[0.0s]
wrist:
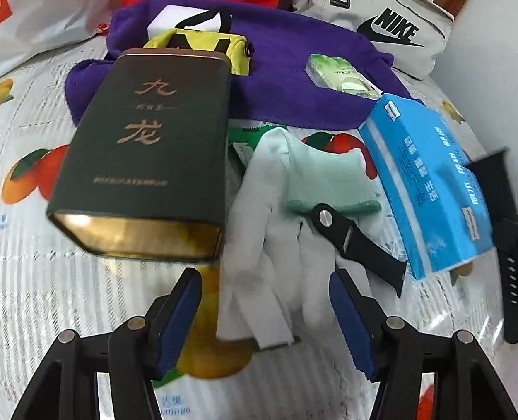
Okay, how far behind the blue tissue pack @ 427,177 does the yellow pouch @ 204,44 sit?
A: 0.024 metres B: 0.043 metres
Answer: B
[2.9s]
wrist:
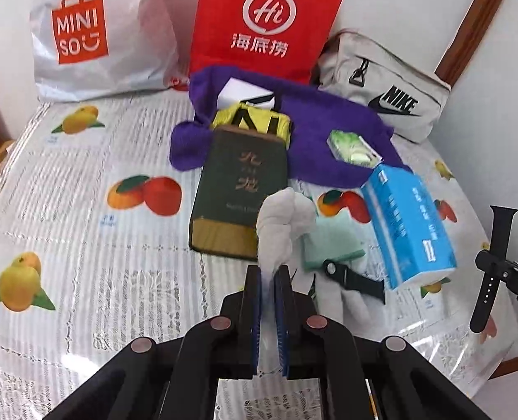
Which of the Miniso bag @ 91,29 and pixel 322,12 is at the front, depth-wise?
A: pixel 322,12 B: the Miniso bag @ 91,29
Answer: B
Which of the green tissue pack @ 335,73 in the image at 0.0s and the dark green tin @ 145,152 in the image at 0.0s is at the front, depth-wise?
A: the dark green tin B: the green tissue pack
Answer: A
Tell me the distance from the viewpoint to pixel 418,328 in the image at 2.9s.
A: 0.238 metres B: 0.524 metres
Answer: A
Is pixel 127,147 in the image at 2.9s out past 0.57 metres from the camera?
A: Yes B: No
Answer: B
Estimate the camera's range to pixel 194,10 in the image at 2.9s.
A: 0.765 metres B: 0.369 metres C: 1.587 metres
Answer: B
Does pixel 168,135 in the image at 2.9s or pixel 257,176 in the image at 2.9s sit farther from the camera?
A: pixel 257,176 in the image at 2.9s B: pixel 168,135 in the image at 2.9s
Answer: B
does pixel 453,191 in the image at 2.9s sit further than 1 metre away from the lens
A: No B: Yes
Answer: A
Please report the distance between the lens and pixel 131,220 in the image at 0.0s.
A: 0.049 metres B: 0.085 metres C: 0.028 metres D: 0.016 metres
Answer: B
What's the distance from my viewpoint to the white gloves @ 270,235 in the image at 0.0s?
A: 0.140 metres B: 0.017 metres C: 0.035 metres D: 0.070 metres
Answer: A
